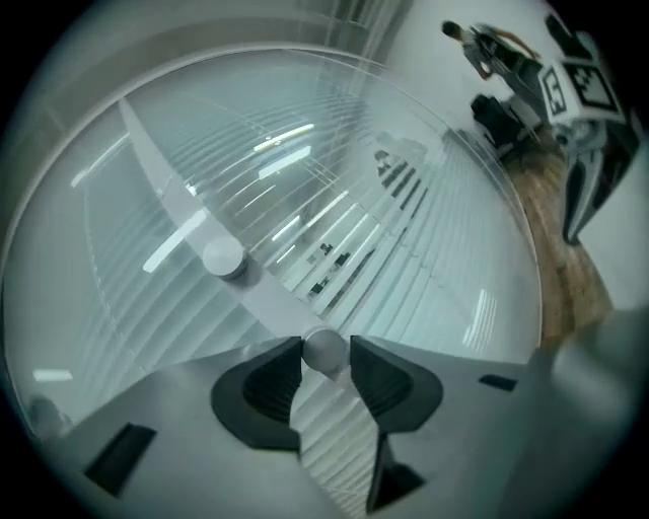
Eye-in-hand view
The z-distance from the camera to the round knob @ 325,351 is 4.1 inches.
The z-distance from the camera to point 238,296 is 4.4 inches.
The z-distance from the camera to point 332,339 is 4.2 inches.
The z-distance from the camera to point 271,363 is 2.7 inches.
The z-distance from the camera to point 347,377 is 4.3 inches.
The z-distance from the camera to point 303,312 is 4.6 inches.
